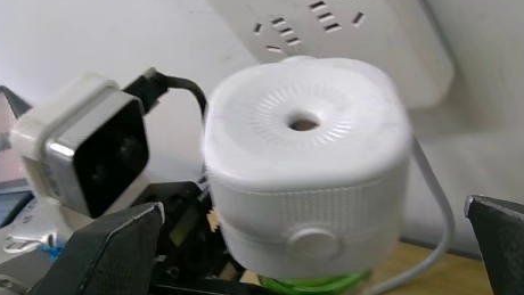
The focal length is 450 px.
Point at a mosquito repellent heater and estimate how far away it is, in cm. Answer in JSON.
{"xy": [306, 163], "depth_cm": 10.3}
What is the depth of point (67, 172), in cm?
15.6
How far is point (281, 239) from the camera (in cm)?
11.3
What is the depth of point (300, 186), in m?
0.102
